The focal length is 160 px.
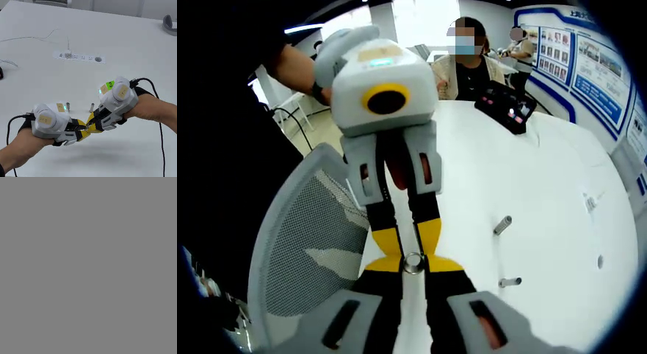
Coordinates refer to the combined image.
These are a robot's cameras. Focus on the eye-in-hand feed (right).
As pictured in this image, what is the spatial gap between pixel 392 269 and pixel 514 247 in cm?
25.1

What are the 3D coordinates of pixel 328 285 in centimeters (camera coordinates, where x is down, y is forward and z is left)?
(20.9, 22.6, 17.5)

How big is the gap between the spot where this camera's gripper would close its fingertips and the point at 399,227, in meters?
0.16

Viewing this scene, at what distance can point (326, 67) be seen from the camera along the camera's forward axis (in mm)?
66

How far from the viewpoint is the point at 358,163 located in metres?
0.12

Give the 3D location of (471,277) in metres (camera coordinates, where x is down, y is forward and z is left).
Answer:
(0.155, 0.207, -0.093)

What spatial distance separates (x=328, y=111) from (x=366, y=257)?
11.941ft

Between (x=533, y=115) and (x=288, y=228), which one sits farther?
(x=533, y=115)

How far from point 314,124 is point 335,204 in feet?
10.72

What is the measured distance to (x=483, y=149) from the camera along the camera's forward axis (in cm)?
38.1

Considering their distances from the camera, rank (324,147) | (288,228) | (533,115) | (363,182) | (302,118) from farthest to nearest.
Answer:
1. (302,118)
2. (533,115)
3. (324,147)
4. (288,228)
5. (363,182)

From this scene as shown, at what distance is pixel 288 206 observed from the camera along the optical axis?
0.620 feet

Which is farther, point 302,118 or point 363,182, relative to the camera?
point 302,118

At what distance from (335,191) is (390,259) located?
9.05 inches

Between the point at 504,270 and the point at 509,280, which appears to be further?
the point at 504,270

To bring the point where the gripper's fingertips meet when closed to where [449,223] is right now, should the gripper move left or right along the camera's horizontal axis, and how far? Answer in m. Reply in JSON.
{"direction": "right", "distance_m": 0.059}

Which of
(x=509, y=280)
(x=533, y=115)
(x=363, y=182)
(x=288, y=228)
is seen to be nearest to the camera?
(x=363, y=182)

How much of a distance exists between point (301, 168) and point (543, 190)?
0.52 m

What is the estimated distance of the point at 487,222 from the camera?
0.863 ft

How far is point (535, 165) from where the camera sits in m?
0.33

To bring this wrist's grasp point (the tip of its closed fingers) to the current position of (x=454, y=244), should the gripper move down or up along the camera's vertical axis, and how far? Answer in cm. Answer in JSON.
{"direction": "down", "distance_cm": 4.5}

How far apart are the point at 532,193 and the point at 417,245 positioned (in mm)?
284

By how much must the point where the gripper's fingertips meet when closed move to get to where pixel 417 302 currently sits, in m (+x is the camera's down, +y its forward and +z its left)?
(0.129, 0.067, 0.001)

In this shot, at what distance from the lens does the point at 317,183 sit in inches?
9.41

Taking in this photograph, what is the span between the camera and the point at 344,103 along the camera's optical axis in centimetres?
7.5

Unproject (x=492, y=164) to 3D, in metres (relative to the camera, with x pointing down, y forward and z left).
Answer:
(-0.044, 0.346, -0.192)

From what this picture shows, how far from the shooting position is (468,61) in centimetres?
56.2
